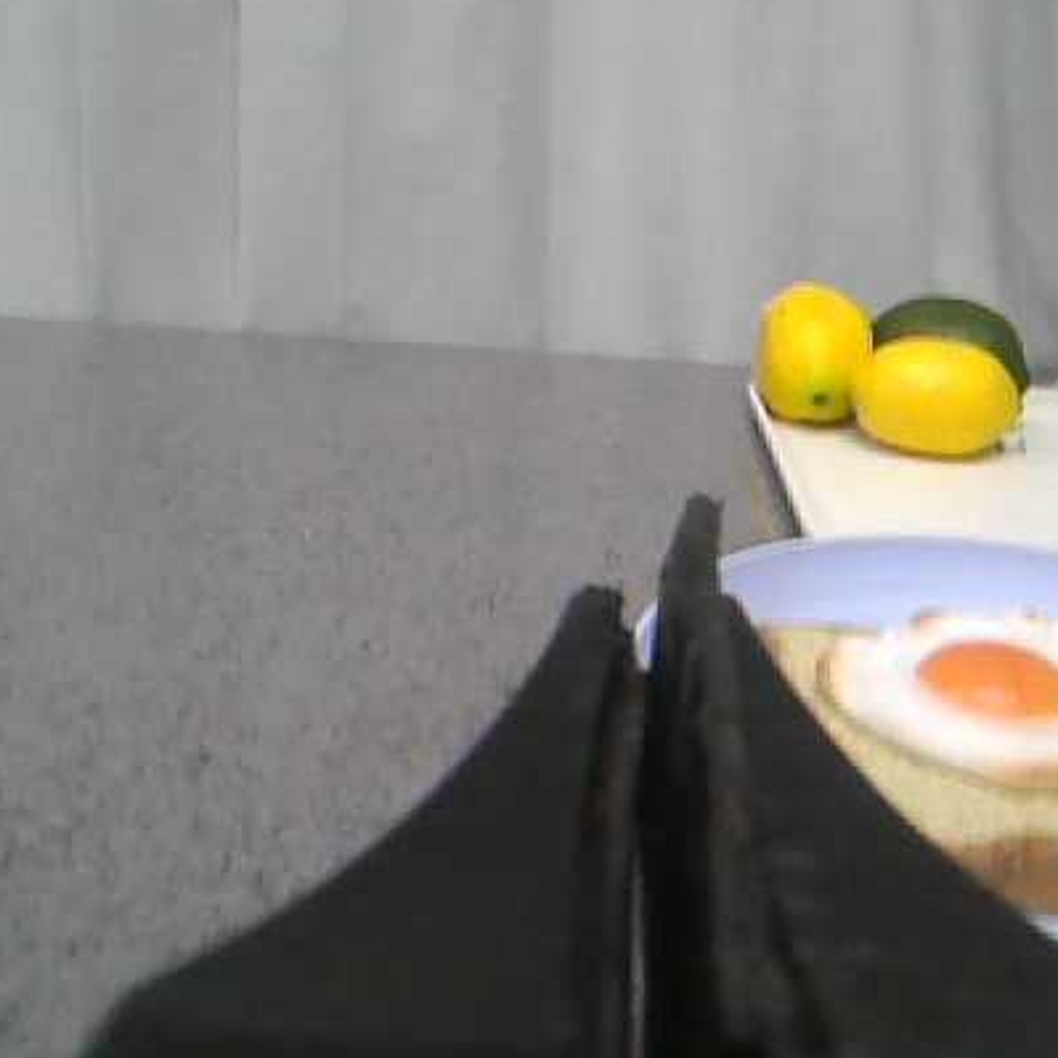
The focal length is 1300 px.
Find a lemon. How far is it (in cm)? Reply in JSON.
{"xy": [940, 396], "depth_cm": 62.1}
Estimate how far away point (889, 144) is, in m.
0.779
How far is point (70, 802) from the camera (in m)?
0.320
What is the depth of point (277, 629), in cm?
42.0
